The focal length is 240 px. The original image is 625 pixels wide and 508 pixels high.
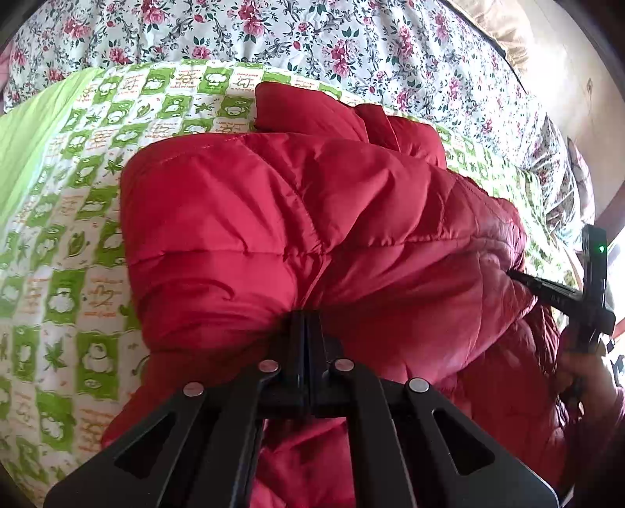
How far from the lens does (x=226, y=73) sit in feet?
0.79

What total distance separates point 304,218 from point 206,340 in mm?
71

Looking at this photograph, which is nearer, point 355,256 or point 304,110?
point 355,256

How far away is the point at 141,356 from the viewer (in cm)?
11.8

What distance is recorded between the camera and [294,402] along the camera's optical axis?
0.203 ft

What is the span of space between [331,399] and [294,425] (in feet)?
0.11

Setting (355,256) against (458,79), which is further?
(458,79)

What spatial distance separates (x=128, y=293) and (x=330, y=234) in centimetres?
13.7

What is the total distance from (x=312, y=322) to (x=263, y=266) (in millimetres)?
33

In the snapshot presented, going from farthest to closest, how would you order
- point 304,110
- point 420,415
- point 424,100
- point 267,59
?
point 424,100
point 267,59
point 304,110
point 420,415

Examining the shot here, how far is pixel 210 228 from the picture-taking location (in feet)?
0.32

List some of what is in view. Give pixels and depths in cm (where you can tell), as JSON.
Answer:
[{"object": "green-and-white checked sheet", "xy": [78, 242]}, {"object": "red padded jacket", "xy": [313, 219], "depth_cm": 11.6}, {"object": "floral bedcover", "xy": [352, 39]}]

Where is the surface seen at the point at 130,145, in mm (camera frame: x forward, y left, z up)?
(194, 187, 121)

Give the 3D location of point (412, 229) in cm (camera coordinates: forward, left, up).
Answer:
(12.8, -6.4, 1.5)

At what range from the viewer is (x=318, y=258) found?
11.7 cm

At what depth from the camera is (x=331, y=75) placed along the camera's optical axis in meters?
0.29

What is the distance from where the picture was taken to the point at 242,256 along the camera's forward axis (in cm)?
10.3

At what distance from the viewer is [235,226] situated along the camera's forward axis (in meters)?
0.10
